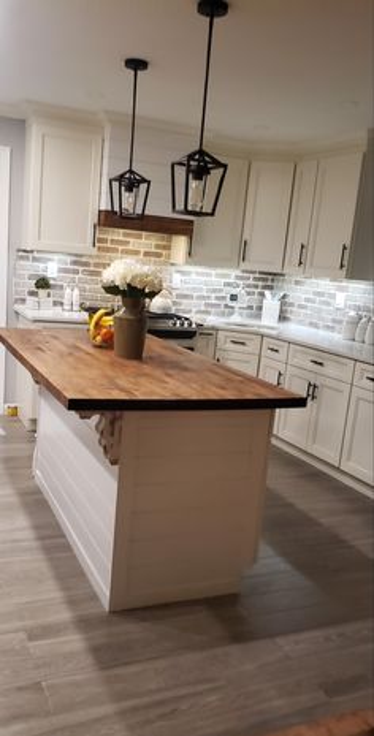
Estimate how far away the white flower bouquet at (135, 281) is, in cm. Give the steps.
Endpoints: (101, 275), (163, 280)
Actual span: about 27.9 cm
Span in pixels = sqrt((163 - 101)^2 + (280 - 275)^2) = 62 px
Focal length: about 600 px
Distance from the camera = focal length * actual span / span in pixels = 600 * 27.9 / 62 = 270.0 cm
